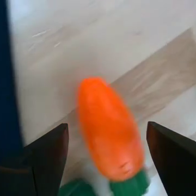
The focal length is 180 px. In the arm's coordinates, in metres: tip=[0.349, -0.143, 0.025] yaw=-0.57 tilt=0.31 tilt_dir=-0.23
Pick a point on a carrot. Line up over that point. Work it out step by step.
Carrot: pixel (109, 133)
Going straight down, the gripper lands at: (106, 130)
Offset right in the picture ≈ -0.001 m
Offset up in the picture ≈ 0.000 m
Picture right, in the arm's axes = (cos(yaw), sin(yaw)) = (cos(-0.57), sin(-0.57)) = (0.842, -0.540)
Picture up, in the arm's axes = (-sin(yaw), cos(yaw)) = (0.540, 0.842)
Move = offset right × picture right + offset up × picture up = -0.001 × (0.842, -0.540) + 0.000 × (0.540, 0.842) = (-0.001, 0.001) m
Target = tip + move = (0.349, -0.143) + (-0.001, 0.001) = (0.348, -0.142) m
Length of the move = √((-0.001)² + 0.001²) = 0.001 m
Lined up before the move (within 0.02 m)? 0.001 < 0.02, so yes
